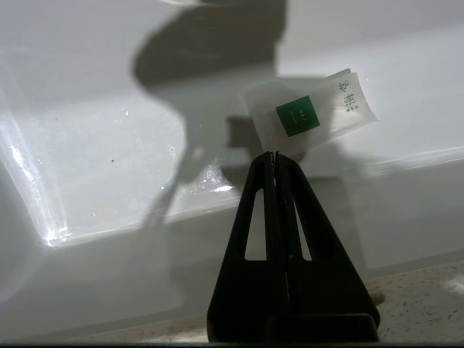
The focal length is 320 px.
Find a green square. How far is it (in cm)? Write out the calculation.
Position in the image: (308, 113)
Endpoints: (281, 123), (314, 110)
Size in pixels = sqrt((314 - 281)^2 + (123 - 110)^2) = 35 px
True size: about 2.8 cm
Depth = focal length * true size / size in pixels = 320 * 2.8 / 35 = 25.6 cm
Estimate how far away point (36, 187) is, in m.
0.264
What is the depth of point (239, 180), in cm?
28.1
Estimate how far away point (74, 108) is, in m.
0.253
